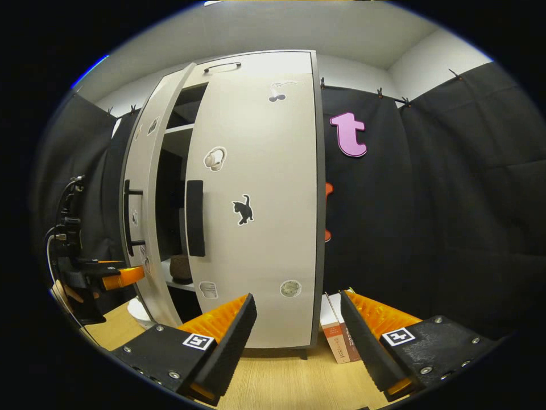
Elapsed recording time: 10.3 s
Prompt: Could you work out the distance between the spot seen at column 243, row 209 and pixel column 331, row 316? Reply in plain English.
Response: Measured point to point, the spot seen at column 243, row 209 and pixel column 331, row 316 are 0.373 metres apart.

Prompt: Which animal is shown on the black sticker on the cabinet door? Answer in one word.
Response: Cat

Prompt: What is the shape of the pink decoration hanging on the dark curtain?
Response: A lowercase letter t

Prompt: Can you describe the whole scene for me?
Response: A tall, light-coloured cabinet decorated with stickers stands on a wooden floor, with one of its doors partly open. Black curtains hang around it, and a pink decoration is on the right. Two black and orange gripper fingers reach in from the bottom of the view.

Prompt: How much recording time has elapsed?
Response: The elapsed recording time is 10.3 s.

